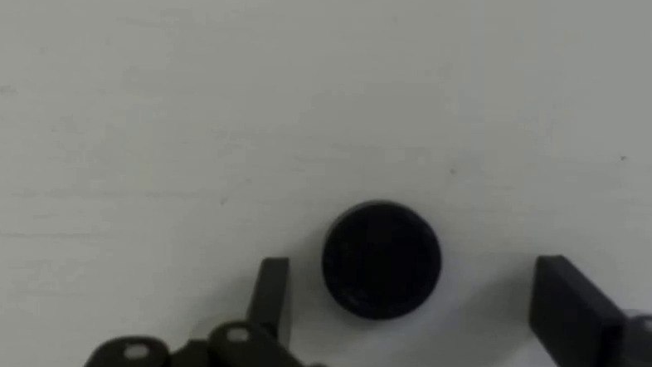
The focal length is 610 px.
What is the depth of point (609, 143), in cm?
16.3
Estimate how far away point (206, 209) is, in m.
0.163
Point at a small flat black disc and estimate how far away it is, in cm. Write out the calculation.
Position in the image: (381, 259)
Opposite edges: (322, 260), (441, 260)
Size in pixels = 441 - 322 = 119 px
True size ~ 3.2 cm
Distance from the camera = focal length * true size / size in pixels = 610 * 3.2 / 119 = 16.4 cm
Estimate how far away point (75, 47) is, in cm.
15.5
